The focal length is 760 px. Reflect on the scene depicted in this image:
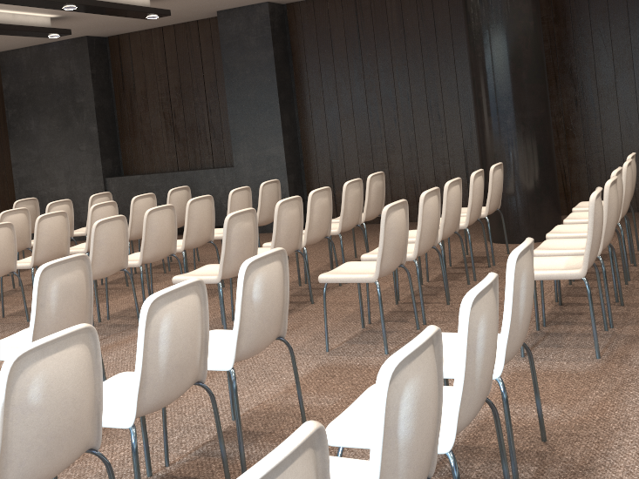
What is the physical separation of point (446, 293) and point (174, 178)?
21.6 feet

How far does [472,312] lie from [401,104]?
7847 millimetres

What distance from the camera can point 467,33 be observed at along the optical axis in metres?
7.71

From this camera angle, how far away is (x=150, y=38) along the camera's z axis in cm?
1156

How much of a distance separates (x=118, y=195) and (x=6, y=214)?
389 centimetres

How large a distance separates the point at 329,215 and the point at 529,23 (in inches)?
115

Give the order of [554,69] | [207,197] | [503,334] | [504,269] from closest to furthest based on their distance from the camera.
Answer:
1. [503,334]
2. [504,269]
3. [207,197]
4. [554,69]

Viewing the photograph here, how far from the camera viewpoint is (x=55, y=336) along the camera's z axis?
7.81 ft

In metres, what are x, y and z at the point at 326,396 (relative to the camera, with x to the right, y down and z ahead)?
(0.04, 0.82, 4.19)

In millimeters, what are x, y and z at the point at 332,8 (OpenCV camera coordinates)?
(168, -3128, 10071)

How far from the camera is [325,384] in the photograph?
4.37m

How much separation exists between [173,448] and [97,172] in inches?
350

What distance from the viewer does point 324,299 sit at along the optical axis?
492 centimetres

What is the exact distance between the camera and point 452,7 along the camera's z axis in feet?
30.5

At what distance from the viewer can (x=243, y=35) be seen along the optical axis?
10.3m

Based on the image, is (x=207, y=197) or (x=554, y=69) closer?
(x=207, y=197)

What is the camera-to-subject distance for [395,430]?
1809 mm

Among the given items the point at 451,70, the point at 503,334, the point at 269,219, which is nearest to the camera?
the point at 503,334

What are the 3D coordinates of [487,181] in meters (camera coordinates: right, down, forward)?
(1.75, -0.60, 7.85)

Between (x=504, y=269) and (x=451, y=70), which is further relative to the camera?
(x=451, y=70)

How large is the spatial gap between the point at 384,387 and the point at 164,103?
10501 mm

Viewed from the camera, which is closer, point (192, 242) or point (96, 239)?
point (96, 239)

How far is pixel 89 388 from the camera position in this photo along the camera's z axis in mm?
2555
